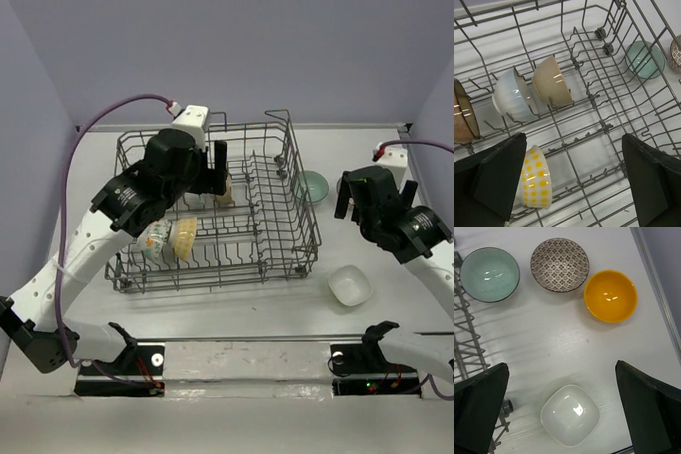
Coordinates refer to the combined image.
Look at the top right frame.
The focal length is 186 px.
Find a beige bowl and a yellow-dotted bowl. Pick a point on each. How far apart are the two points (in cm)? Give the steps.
Beige bowl: at (552, 80), depth ≈ 37.4 cm
Yellow-dotted bowl: at (535, 177), depth ≈ 30.9 cm
Gap across the image ≈ 17.6 cm
Depth gap = 37.4 - 30.9 = 6.5 cm
Distance = sqrt(gap across the image^2 + depth gap^2) = sqrt(17.6^2 + 6.5^2) = 18.8 cm
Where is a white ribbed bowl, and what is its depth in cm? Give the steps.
Position in the image: (514, 100)
Edge pixels: (501, 76), (524, 122)
Span in the image = sqrt((524 - 501)^2 + (122 - 76)^2) = 51 px
Actual span ≈ 10.7 cm
Distance from the camera = focal length * actual span / span in the image = 186 * 10.7 / 51 = 39.0 cm
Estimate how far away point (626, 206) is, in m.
0.454
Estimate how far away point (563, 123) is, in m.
0.471
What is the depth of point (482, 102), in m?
0.448
